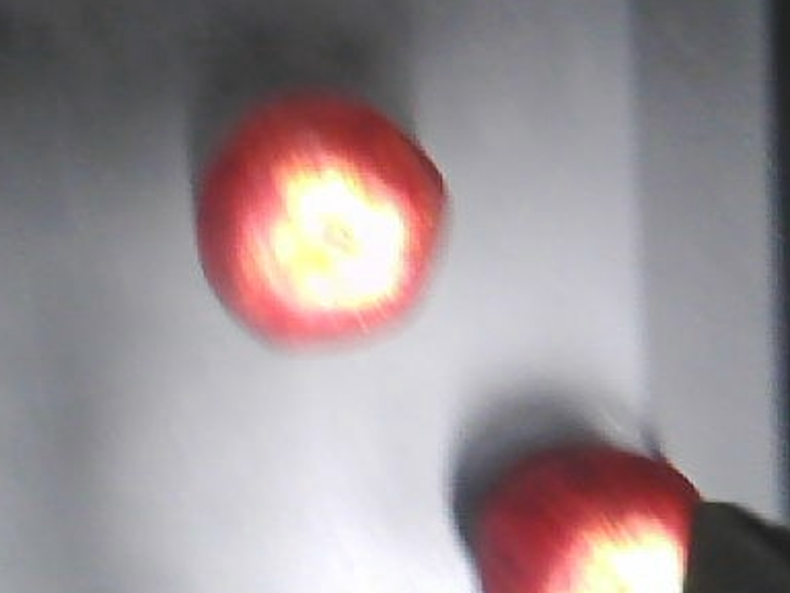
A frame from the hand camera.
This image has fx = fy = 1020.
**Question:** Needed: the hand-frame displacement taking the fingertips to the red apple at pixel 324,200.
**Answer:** The move is 0.2 cm to the right, 0.6 cm up and 15.7 cm forward.

